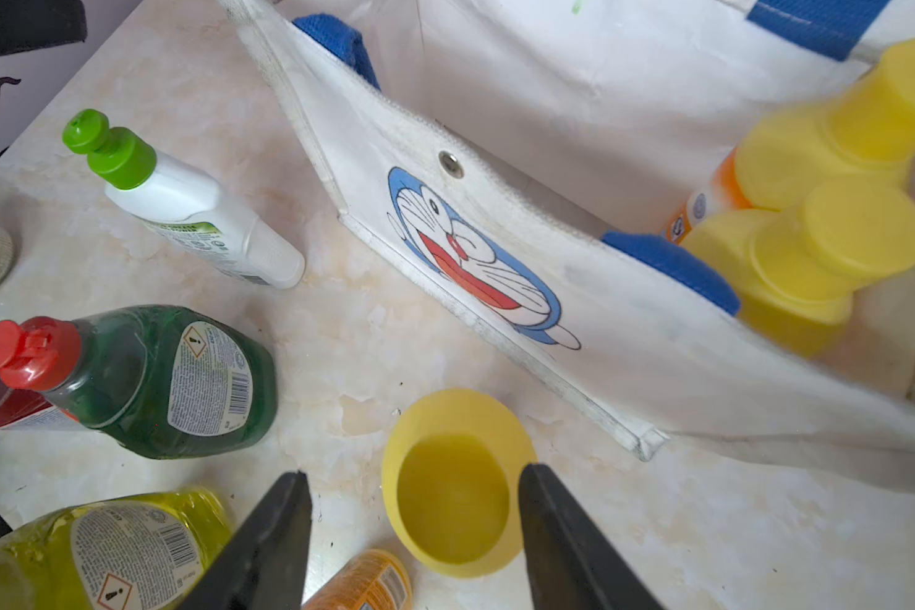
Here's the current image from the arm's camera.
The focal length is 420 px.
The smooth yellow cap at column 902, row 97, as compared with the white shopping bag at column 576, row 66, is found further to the right in the image.
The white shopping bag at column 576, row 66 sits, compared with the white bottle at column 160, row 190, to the right in the photo.
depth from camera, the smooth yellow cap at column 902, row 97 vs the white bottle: closer
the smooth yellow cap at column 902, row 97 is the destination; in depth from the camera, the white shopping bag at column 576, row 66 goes closer
